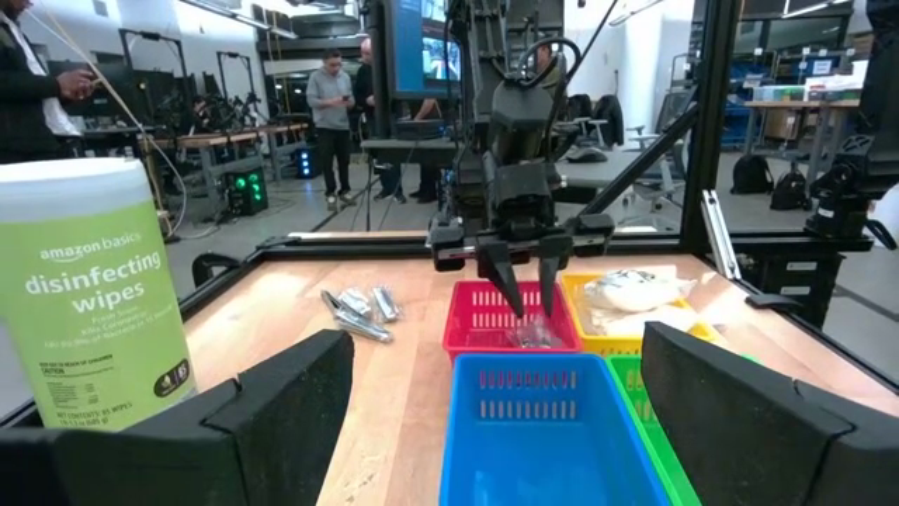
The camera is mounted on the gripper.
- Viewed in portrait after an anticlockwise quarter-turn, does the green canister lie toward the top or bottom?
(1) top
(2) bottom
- (2) bottom
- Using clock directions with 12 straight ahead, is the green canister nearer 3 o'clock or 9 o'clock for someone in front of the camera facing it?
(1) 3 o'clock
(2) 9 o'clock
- (1) 3 o'clock
